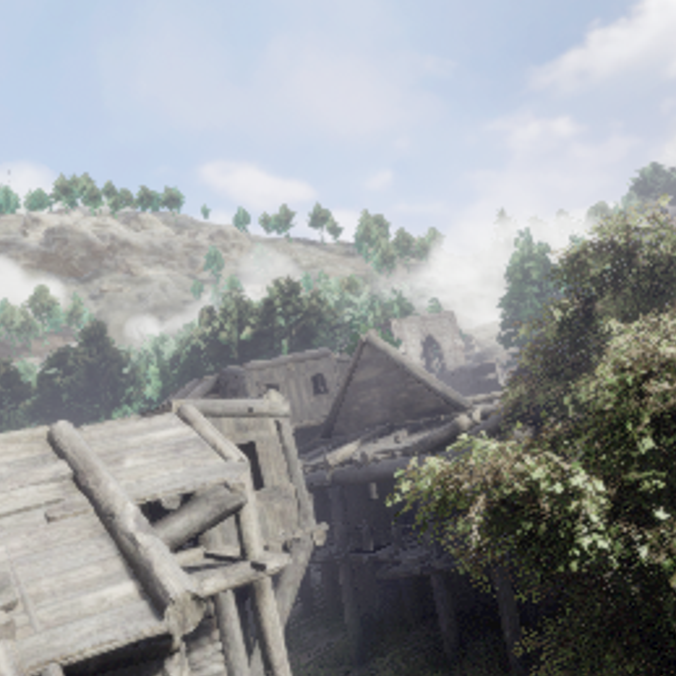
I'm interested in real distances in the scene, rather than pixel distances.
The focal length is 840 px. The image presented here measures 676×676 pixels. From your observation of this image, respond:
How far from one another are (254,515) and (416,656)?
1060 centimetres

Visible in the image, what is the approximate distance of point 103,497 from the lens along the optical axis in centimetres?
1389

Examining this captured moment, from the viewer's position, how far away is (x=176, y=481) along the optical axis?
14.9 meters

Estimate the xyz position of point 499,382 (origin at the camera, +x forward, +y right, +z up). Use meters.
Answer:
(57.42, 11.07, -2.75)

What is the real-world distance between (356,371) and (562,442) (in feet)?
56.8

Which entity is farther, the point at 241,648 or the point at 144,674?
the point at 241,648

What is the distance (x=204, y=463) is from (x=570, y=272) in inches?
376

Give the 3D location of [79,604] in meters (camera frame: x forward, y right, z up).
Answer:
(11.85, -3.36, -3.39)

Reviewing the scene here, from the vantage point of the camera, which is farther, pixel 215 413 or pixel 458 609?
pixel 458 609

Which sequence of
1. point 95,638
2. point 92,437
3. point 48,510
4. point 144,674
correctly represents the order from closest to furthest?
point 95,638 → point 144,674 → point 48,510 → point 92,437

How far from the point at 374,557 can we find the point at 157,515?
23.3 ft

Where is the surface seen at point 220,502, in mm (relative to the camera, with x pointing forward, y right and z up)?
(15253, -1998, -2743)

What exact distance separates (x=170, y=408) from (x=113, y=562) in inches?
209

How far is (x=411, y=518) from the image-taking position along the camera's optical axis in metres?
27.2

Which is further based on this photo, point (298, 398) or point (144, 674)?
point (298, 398)

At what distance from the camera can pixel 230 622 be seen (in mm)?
17314

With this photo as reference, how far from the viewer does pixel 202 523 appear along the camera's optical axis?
1503 centimetres

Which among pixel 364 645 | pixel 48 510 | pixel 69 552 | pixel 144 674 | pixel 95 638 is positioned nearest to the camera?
pixel 95 638

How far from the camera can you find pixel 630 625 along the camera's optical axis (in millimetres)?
10372

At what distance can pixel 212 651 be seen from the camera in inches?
675

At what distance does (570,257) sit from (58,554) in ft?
40.0

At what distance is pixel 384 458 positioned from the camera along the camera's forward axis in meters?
24.9

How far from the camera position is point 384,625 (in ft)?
92.9
